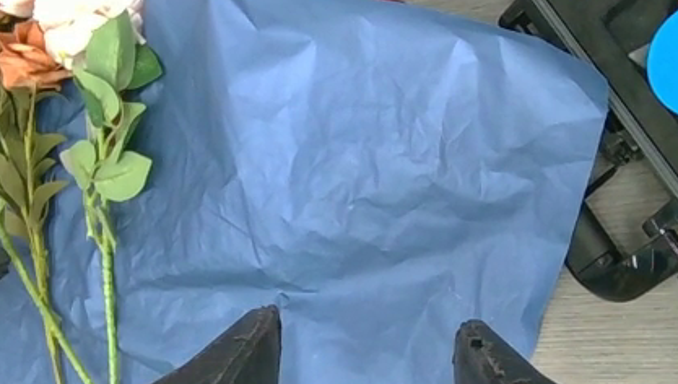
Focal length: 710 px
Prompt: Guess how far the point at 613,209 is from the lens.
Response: ~35 cm

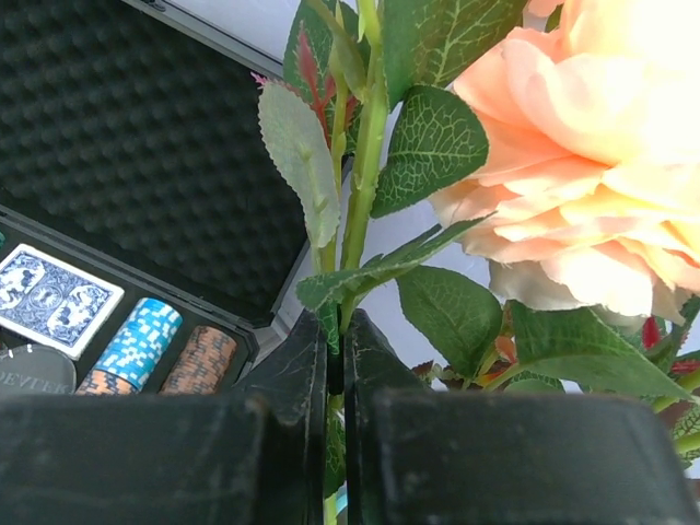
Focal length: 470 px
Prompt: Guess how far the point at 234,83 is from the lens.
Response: ~33 cm

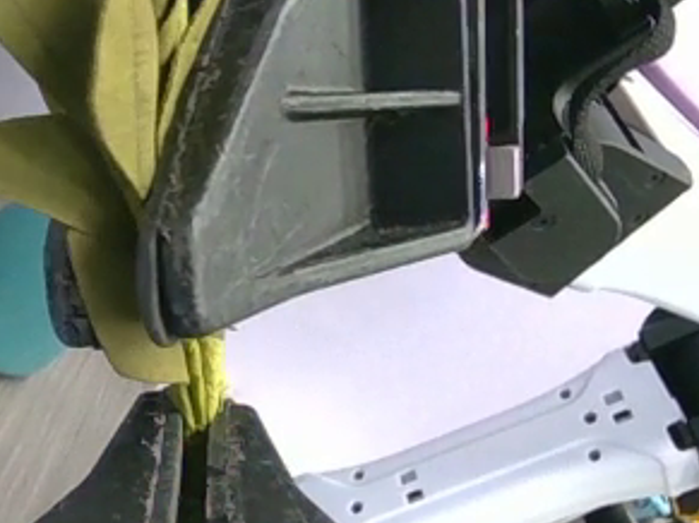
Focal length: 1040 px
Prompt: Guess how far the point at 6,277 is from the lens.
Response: ~60 cm

